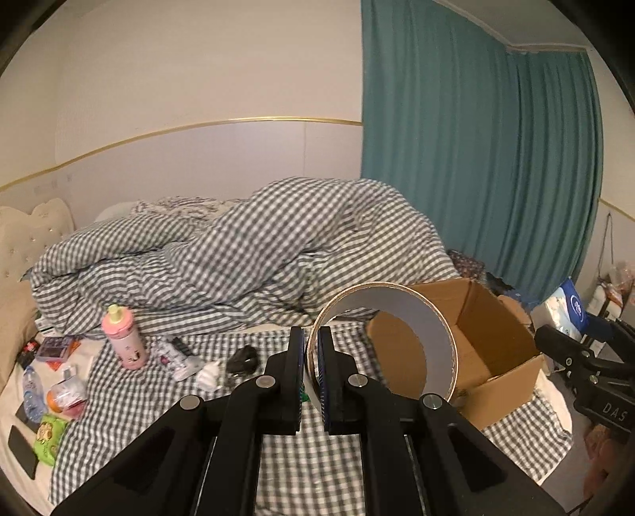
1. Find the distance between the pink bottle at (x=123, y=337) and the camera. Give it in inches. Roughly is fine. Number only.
16
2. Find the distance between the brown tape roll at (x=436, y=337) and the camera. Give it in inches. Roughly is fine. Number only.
5
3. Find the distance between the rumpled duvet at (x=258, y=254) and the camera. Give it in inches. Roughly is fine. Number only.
21
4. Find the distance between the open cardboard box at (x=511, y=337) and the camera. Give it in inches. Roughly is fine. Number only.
14
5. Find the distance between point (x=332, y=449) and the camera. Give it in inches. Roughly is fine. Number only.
13
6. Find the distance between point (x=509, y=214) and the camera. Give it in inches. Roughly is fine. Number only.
66
